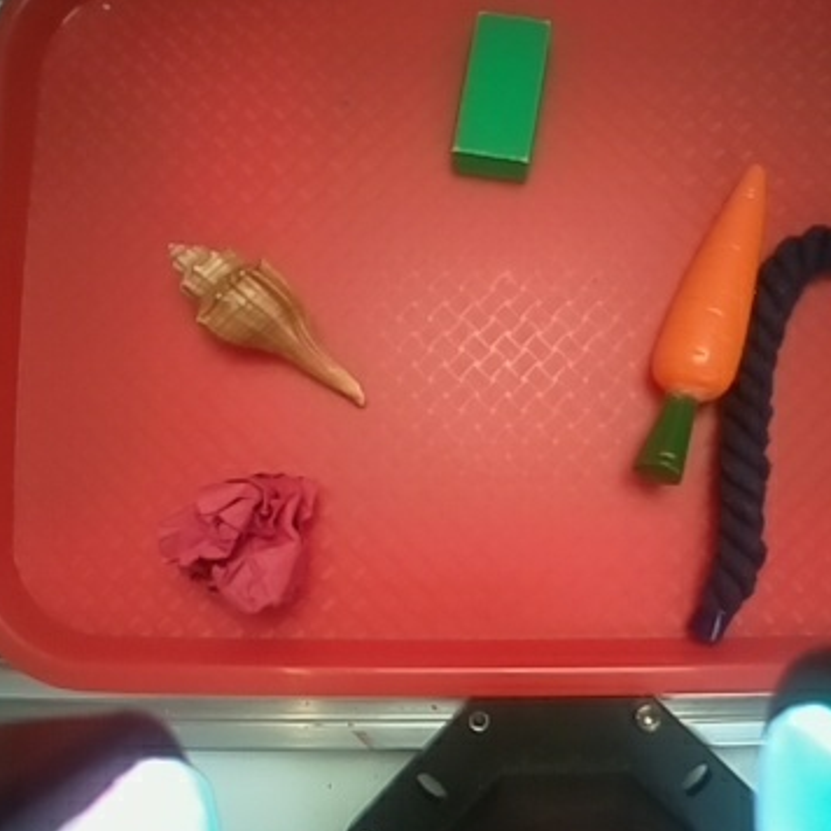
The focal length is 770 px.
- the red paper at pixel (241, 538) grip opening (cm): 4
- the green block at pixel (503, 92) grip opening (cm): 3
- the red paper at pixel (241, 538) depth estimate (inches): 10
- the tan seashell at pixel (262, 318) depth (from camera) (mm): 261
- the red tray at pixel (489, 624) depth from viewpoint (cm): 28
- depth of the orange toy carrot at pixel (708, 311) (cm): 27
